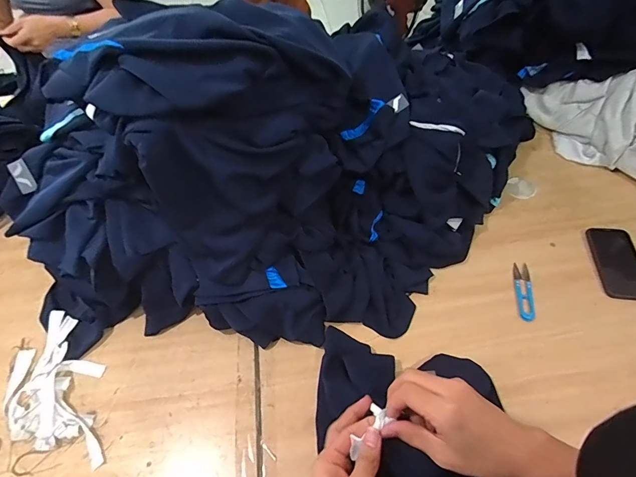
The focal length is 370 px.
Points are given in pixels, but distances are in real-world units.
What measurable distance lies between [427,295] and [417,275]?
42 mm

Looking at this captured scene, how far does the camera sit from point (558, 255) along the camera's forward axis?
710 millimetres

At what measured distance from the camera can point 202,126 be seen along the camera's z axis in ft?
1.730

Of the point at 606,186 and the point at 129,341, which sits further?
the point at 606,186

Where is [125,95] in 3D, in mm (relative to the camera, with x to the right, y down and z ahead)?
(-260, -193, 509)

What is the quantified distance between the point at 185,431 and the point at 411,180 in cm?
56.4

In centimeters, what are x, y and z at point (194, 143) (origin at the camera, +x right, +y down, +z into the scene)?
(-17.4, -13.5, 53.0)

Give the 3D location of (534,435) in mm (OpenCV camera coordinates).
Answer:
(220, 200, 372)

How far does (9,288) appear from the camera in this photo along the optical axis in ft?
2.556

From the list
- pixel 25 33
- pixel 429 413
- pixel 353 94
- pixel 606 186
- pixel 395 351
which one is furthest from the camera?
pixel 25 33

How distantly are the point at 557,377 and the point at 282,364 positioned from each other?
1.436 feet

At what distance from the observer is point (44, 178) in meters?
0.697

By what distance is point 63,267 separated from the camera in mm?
664

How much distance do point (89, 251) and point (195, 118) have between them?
1.009 feet

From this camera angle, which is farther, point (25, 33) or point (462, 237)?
point (25, 33)

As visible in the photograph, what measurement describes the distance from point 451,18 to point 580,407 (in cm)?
97.0

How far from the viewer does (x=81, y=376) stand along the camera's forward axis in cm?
64.9

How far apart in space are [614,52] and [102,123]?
999 mm

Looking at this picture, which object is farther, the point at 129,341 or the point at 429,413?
the point at 129,341

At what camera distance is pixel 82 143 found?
64.2 cm

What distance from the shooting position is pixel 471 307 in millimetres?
663

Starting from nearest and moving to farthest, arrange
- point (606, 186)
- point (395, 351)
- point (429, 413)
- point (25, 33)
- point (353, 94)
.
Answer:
point (429, 413) → point (395, 351) → point (353, 94) → point (606, 186) → point (25, 33)

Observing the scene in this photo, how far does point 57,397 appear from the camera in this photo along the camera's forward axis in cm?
61.8
